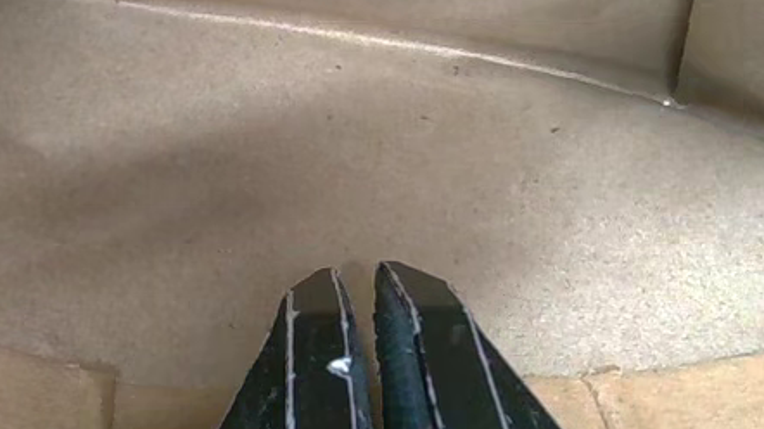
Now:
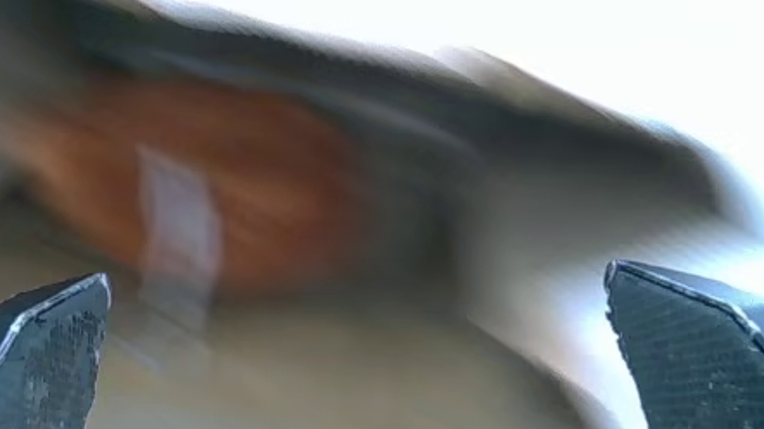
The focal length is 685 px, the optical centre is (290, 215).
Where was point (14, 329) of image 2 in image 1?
on the gripper
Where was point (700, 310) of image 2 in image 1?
on the gripper
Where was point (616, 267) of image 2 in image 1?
on the gripper
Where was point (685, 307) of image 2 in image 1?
on the gripper
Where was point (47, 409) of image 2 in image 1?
on the gripper
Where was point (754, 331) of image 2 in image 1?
on the gripper
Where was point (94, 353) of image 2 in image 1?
on the gripper
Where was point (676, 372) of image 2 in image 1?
on the gripper
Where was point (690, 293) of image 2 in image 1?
on the gripper
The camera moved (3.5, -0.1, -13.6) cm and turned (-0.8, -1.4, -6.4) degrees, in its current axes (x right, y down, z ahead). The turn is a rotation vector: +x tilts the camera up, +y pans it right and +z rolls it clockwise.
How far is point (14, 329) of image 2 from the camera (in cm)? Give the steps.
In image 1: it moves with the camera, so can't triangulate
Estimated depth ≈ 7.2 cm
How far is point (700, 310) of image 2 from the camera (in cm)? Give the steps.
In image 1: it moves with the camera, so can't triangulate
Estimated depth ≈ 7.7 cm
